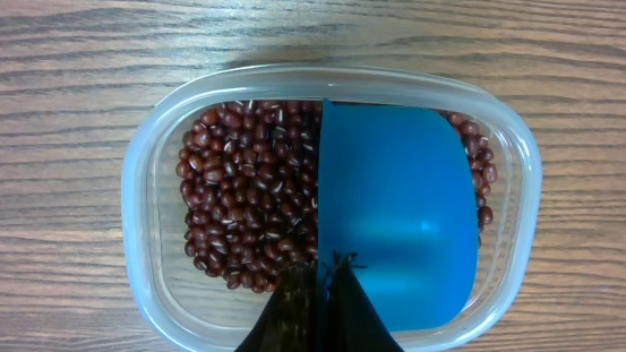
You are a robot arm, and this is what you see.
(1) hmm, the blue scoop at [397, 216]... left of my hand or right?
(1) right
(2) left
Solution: 1
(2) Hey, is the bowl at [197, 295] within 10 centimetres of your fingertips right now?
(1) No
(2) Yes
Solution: 1
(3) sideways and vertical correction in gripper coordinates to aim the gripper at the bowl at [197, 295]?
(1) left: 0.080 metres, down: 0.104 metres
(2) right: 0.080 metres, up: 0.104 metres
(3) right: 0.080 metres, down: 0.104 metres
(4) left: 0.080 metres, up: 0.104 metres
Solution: 1
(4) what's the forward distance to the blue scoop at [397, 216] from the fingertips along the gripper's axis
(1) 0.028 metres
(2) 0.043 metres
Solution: 1
